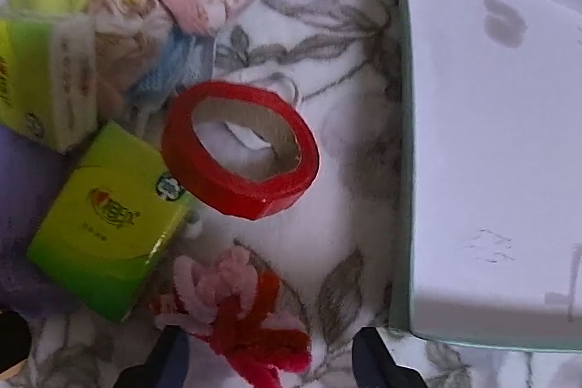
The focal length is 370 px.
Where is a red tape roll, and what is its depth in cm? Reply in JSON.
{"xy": [211, 102], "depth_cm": 12.8}
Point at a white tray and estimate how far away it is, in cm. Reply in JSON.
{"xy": [568, 205], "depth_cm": 13.4}
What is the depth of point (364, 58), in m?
0.159
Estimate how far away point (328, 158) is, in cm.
14.9
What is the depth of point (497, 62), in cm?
15.2
